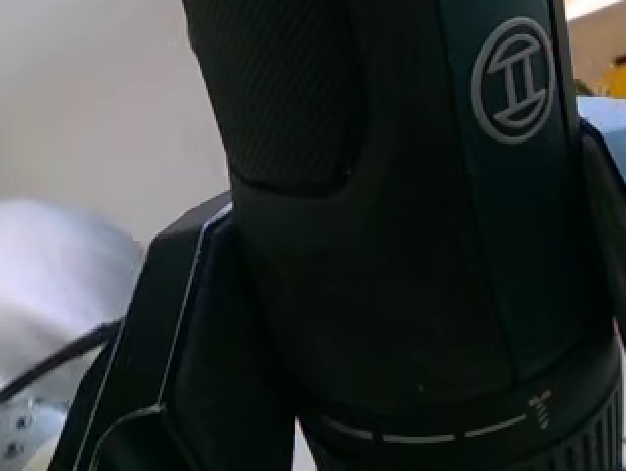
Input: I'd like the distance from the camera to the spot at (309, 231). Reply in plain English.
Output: The spot at (309, 231) sits about 71mm away.
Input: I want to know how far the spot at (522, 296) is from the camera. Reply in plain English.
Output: The camera is 72mm from the spot at (522, 296).
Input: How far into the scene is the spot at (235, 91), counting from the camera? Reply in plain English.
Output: It's roughly 68mm from the lens.
